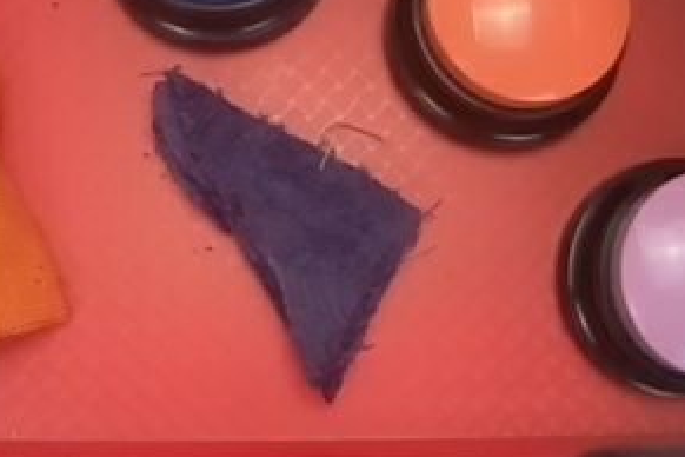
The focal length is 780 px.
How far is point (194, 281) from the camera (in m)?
0.284
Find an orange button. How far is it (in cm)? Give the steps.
Position in the image: (528, 1)
Edges: (424, 5), (629, 5)
Size in the image = 629 - 424 = 205 px
Real size ≈ 7.2 cm
Distance = focal length × real size / size in the image = 780 × 7.2 / 205 = 27.4 cm
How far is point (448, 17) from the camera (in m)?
0.258
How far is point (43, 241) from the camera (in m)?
0.278
